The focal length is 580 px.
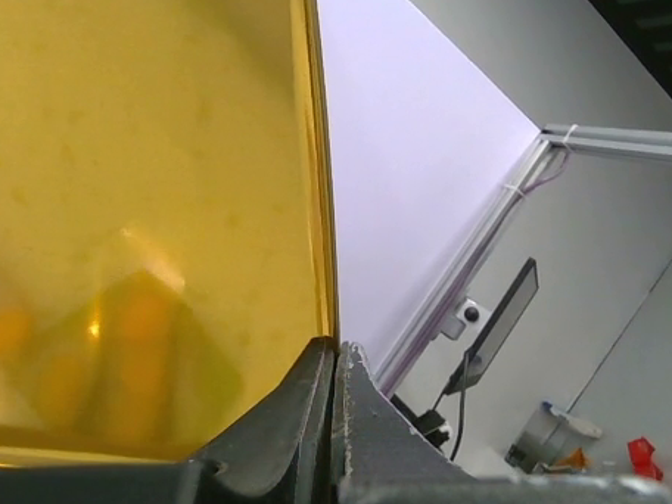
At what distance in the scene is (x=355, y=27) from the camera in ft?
2.455

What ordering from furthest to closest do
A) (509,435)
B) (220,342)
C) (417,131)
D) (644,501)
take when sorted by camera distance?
(509,435) → (417,131) → (220,342) → (644,501)

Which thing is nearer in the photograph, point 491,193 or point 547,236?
point 491,193

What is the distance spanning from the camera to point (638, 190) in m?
2.810

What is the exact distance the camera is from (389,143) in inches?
31.62

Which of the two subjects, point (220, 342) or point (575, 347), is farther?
point (575, 347)

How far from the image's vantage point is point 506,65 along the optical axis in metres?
2.461

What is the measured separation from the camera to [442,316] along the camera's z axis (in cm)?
87.4

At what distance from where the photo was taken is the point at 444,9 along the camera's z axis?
231.6 centimetres

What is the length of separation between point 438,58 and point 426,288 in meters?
0.337

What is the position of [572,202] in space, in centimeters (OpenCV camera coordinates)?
(113.7, -23.8, 269.9)

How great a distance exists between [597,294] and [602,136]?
236.7cm

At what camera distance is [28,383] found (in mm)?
133

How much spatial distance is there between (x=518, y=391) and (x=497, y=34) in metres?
1.708

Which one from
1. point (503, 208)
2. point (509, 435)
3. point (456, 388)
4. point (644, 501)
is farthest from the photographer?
point (509, 435)

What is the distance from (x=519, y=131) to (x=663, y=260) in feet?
8.436

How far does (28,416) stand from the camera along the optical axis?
131 mm

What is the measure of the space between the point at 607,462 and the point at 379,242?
2417 mm

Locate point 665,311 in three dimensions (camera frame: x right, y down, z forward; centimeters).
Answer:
(169.3, 30.6, 284.4)

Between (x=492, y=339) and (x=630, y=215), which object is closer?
(x=492, y=339)

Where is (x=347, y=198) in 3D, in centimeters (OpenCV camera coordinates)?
(1.6, -7.5, 80.2)

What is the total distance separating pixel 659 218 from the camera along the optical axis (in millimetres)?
2896

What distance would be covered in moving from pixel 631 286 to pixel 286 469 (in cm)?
327.3
